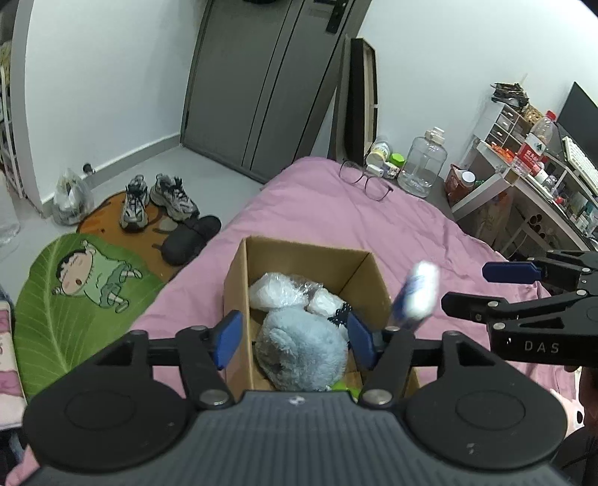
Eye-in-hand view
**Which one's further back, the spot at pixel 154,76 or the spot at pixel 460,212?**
The spot at pixel 154,76.

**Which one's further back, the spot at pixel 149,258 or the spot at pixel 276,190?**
The spot at pixel 149,258.

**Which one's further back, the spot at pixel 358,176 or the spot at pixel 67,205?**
The spot at pixel 67,205.

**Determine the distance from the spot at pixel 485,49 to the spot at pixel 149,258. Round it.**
151 centimetres.

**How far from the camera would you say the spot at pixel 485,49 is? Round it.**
68 centimetres.

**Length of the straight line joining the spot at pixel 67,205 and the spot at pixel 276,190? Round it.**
85 centimetres.

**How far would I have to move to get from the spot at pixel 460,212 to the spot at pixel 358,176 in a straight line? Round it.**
46 centimetres.

